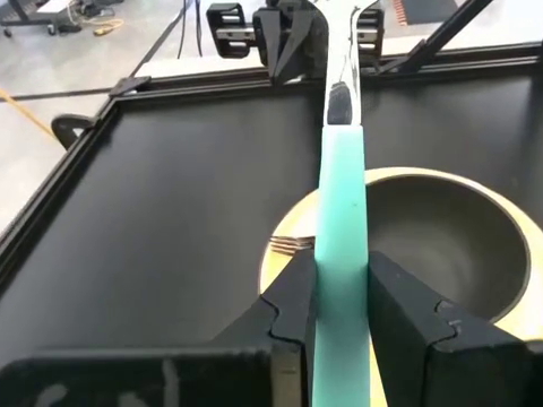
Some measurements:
Point column 455, row 59 and point column 126, row 41: which of them is farther from the lens?
1) point column 126, row 41 2) point column 455, row 59
Answer: 1)
Point column 438, row 132 and point column 310, row 50: which of them is farther from the lens?
1) point column 310, row 50 2) point column 438, row 132
Answer: 2)
How far does point column 287, row 75 lie from the point of view of this shot?
1) 11.2 centimeters 2) 35.2 centimeters 3) 19.8 centimeters 4) 6.3 centimeters
Answer: 2)
please estimate depth for point column 70, row 325
1) 10.8 centimeters 2) 20.4 centimeters 3) 5.7 centimeters 4) 38.4 centimeters
Answer: 4)
Determine whether point column 155, row 335 is located at a distance greater than 20 centimeters from the camera.
1) Yes 2) No
Answer: 1)
Compute the norm of the vector from point column 438, row 132 to point column 126, row 41.
1) 605.7 centimeters 2) 1103.0 centimeters 3) 332.6 centimeters 4) 182.7 centimeters
Answer: 3)
Point column 455, row 59 from point column 287, row 75, distance?
1) 67.0 centimeters 2) 122.7 centimeters 3) 36.6 centimeters 4) 224.5 centimeters
Answer: 3)
